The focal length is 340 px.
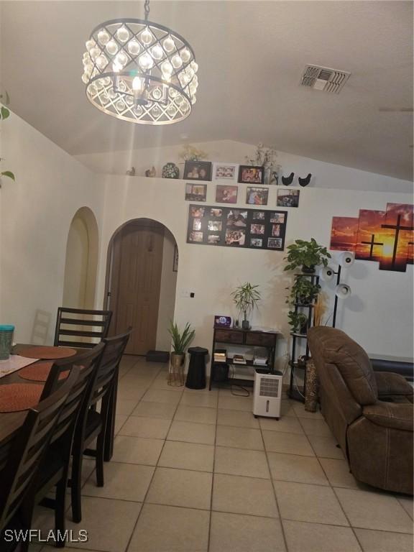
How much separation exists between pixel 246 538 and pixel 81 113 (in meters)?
4.00

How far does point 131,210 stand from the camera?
4496mm

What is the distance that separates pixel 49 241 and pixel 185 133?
8.08 ft

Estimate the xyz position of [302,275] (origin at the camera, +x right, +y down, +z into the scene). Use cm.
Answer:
(115, 0, 405)

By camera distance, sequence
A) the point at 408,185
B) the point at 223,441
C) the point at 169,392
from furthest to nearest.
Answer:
the point at 408,185
the point at 169,392
the point at 223,441

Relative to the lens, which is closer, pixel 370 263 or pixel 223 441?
pixel 223 441

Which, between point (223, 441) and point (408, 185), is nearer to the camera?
point (223, 441)

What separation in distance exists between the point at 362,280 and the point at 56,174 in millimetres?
3754

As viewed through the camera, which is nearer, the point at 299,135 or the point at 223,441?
the point at 223,441

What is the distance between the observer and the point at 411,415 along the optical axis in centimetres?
222

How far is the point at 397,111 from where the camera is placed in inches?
126

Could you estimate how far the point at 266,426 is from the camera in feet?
10.6

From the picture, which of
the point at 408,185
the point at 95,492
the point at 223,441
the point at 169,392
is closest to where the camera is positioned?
the point at 95,492

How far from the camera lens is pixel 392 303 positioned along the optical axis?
433 cm

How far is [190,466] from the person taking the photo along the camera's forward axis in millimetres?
2436

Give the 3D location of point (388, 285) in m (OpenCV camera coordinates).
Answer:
(2.33, 0.12, 4.34)

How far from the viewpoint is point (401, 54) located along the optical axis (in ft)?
8.03

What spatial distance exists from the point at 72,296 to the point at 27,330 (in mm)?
1491

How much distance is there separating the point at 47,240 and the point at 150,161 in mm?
2378

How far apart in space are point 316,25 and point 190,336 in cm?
338

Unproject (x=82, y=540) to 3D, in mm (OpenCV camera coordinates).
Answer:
(-628, 1334, 1704)

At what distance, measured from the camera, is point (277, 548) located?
175 cm

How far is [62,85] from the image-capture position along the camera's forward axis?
3.17m
